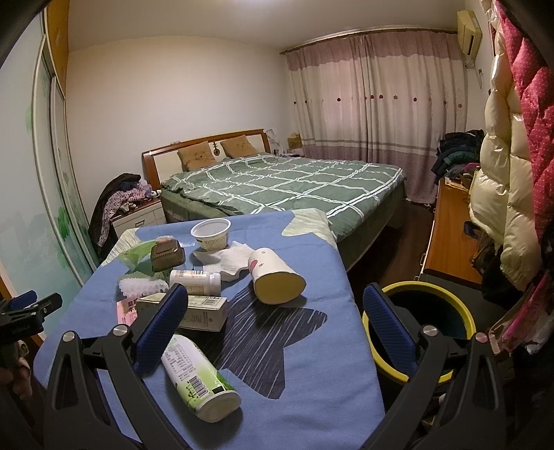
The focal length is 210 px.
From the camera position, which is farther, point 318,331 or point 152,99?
point 152,99

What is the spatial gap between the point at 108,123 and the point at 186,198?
1432 mm

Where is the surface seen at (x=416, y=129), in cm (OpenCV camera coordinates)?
(185.9, -127.4, 212.8)

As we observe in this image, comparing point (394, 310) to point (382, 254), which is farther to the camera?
point (382, 254)

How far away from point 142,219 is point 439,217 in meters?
2.416

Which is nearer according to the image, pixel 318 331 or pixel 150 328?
pixel 150 328

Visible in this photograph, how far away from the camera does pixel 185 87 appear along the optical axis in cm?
216.0

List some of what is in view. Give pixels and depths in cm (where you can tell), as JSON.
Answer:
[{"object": "green checked quilt", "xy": [277, 183], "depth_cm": 169.2}, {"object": "yellow-rimmed bin", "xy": [426, 312], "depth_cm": 33.8}, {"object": "orange desk", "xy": [450, 235], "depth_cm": 69.7}, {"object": "white bowl", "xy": [211, 233]}, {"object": "tipped paper cup", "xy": [274, 277], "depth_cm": 29.1}, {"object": "dark plastic tray", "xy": [166, 254], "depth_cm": 34.7}]

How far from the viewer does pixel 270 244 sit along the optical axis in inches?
18.56

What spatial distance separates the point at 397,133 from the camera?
7.677 ft

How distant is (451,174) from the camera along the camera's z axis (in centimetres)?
146.2

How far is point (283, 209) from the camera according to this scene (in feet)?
3.655

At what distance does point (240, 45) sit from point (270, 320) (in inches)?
146.83

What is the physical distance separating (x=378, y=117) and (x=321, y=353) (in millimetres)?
3113

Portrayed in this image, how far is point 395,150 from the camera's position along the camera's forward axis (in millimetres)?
2449

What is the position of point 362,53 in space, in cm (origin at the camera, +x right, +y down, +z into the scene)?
(125.8, -250.2, 211.3)

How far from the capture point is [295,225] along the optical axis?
52.9 centimetres

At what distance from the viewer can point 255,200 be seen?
134.0cm
